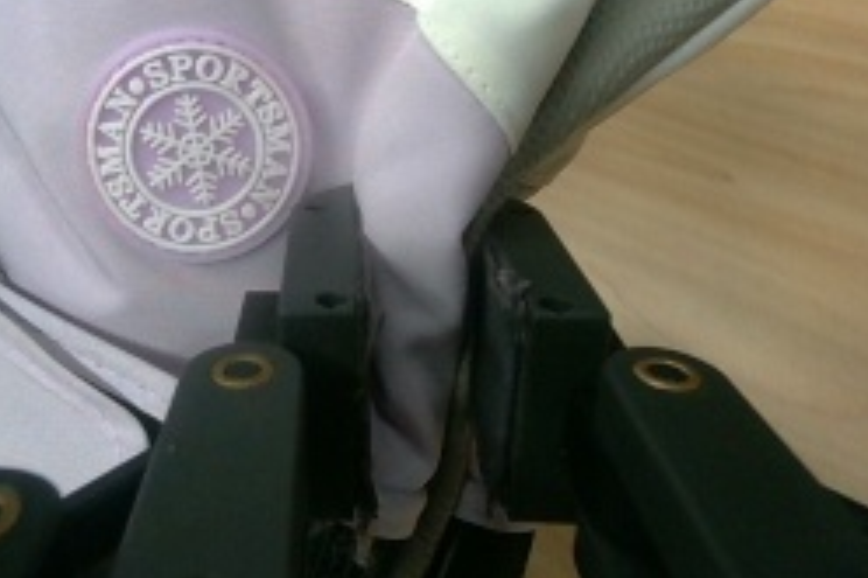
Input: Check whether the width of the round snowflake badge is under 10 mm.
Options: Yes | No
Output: No
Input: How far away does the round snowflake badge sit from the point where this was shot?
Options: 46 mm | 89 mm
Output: 89 mm
